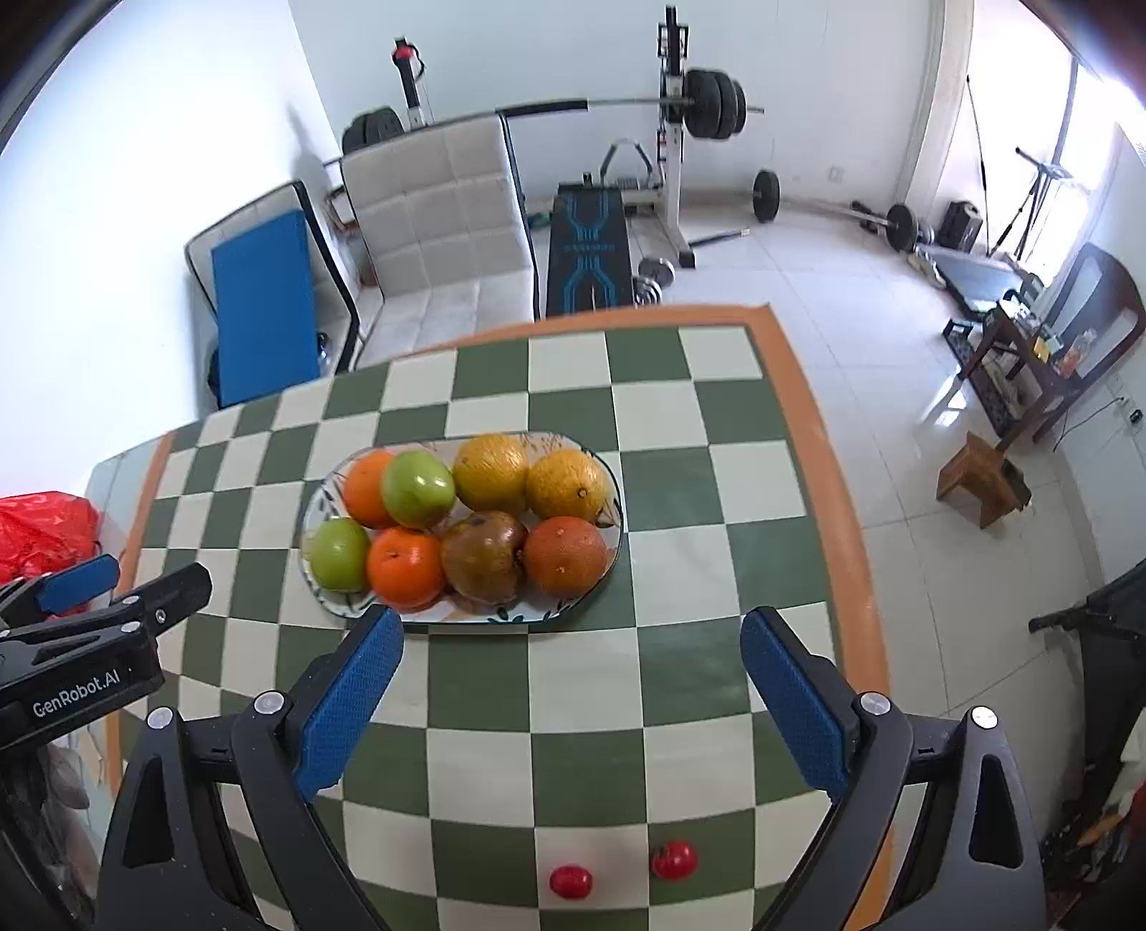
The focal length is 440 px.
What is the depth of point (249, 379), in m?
0.83
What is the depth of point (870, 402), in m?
1.24
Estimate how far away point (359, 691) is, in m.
0.09
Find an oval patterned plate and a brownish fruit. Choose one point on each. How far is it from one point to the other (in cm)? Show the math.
Oval patterned plate: pixel (330, 600), depth ≈ 31.3 cm
Brownish fruit: pixel (483, 554), depth ≈ 27.5 cm
Offset across the image ≈ 14.7 cm
Depth offset = 31.3 − 27.5 = 3.8 cm
Straight-line distance = √(offset across the image² + depth offset²) = √(14.7² + 3.8²) = 15.2 cm
